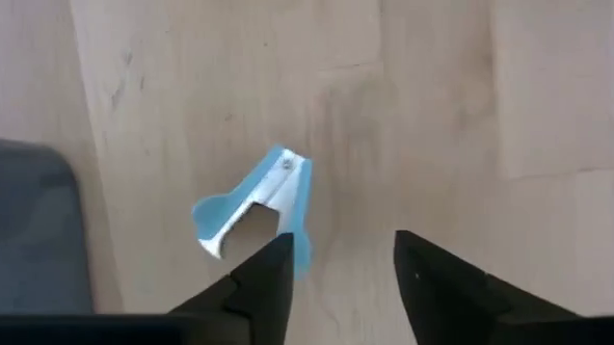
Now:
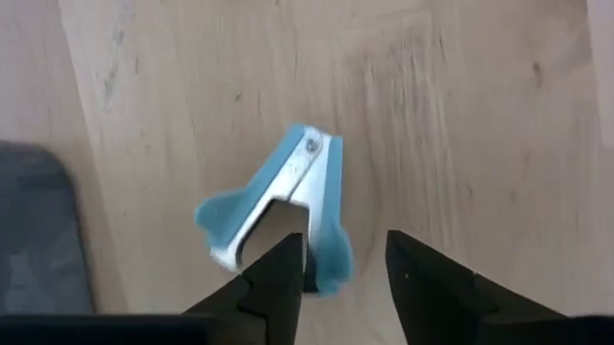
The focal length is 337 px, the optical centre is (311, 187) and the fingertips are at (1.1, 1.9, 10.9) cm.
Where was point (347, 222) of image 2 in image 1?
[311, 223]
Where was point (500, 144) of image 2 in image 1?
[430, 170]
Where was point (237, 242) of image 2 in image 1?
[221, 235]
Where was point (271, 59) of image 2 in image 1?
[258, 90]
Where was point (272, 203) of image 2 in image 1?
[253, 205]
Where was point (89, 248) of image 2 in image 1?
[88, 237]
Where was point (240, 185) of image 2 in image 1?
[228, 189]
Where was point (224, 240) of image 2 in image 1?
[211, 233]
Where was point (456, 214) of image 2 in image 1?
[394, 221]
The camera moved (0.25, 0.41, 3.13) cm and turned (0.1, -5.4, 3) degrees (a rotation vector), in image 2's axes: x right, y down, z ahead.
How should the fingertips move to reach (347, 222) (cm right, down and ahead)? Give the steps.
In image 1: (311, 223)
Lens distortion: small
Without the rotation = (311, 223) rotated by (-0.1, 5.4, -3) degrees = (345, 223)
Shift in x = 345 - 347 = -2 px, too small to triangulate
Depth ≈ 12.6 cm
Right of the camera = (x - centre x) · depth / focal length = (347 - 311) · 12.6 / 337 = 1.3 cm
Down from the camera = (y - centre y) · depth / focal length = (222 - 187) · 12.6 / 337 = 1.3 cm
Offset = (right, down, depth) - fingertips = (1.3, 1.3, 12.6) - (1.1, 1.9, 10.9) = (0.2, -0.6, 1.7) cm
Is that point where the fingertips would close? no
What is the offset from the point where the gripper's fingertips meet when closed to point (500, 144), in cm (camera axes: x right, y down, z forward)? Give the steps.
In image 1: (430, 170)
Lens distortion: small
Without the rotation = (430, 170) rotated by (-0.1, 5.4, -3) degrees = (466, 163)
Shift in x = 466 - 500 = -34 px
Pixels from centre = 466 - 311 = 155 px
Depth = (focal length · move right - pixels from centre · move ahead) / shift = (337 · 0.25 - 155 · 3.13) / (-34) = (84.25 - 485.15) / (-34) = -400.9 / (-34) = 11.8 cm
Right of the camera = (x - centre x) · depth / focal length = (500 - 311) · 11.8 / 337 = 6.6 cm
Down from the camera = (y - centre y) · depth / focal length = (144 - 187) · 11.8 / 337 = -1.5 cm
Offset = (right, down, depth) - fingertips = (6.6, -1.5, 11.8) - (1.1, 1.9, 10.9) = (5.5, -3.4, 0.9) cm
Is that point where the fingertips would close? no
